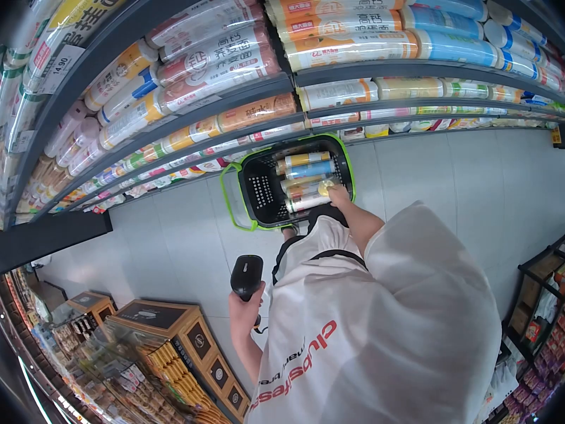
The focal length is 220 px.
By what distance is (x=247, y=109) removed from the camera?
604 mm

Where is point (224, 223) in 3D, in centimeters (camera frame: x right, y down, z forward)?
(-43.5, 8.4, 157.1)

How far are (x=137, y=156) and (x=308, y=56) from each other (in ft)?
2.50

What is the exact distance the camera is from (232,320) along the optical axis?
0.38 meters

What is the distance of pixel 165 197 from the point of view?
1658 millimetres

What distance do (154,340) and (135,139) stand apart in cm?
154.0

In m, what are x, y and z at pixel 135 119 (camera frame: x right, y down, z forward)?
(-0.324, -0.201, 0.360)

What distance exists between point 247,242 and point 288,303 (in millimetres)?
1168

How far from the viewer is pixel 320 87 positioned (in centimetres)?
56.6

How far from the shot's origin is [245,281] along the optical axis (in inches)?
16.71

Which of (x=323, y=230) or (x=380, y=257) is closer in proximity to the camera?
(x=380, y=257)

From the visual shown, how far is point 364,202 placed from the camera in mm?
1384

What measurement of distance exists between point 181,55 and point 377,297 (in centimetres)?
55.8

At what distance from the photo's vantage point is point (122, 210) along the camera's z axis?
6.109ft

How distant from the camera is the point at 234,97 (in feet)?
1.25

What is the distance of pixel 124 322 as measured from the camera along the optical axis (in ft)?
4.53

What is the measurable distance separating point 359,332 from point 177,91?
47.1cm

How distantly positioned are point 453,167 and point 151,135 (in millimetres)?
1793

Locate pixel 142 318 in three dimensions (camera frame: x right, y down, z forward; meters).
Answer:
(-1.352, 1.034, 1.573)
